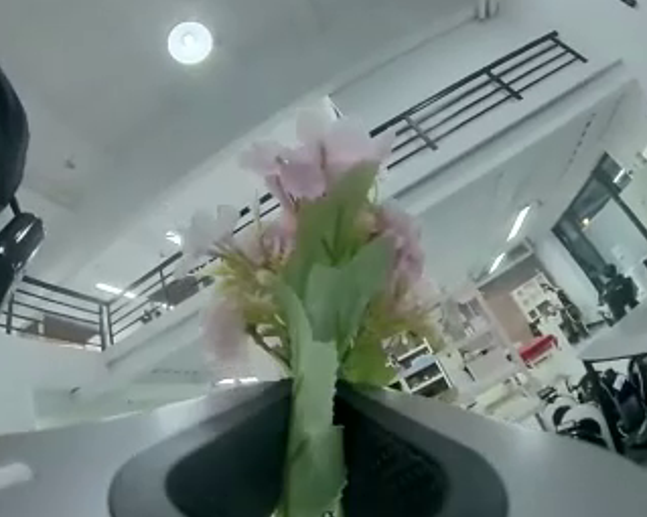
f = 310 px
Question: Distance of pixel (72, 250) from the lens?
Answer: around 4.819 meters

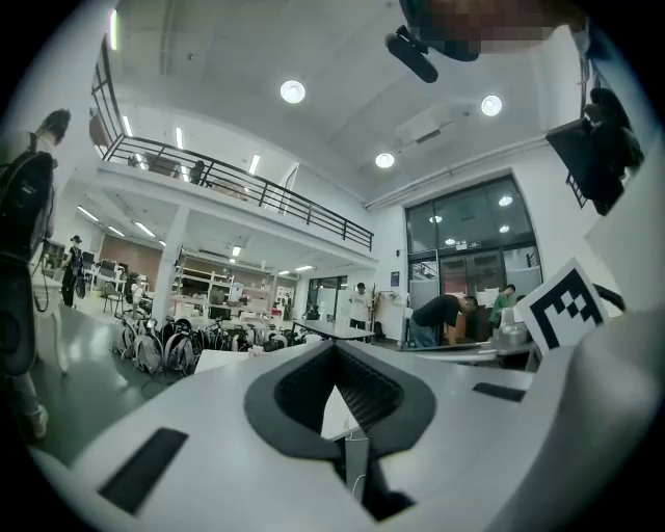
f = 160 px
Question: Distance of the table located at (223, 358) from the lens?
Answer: around 0.606 meters

